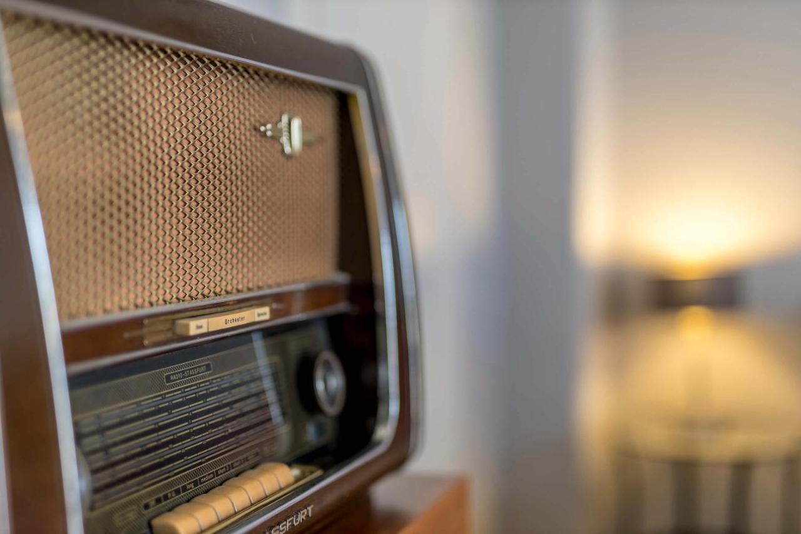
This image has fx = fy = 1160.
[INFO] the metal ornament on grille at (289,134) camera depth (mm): 892
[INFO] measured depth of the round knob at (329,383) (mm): 958
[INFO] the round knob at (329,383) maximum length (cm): 5
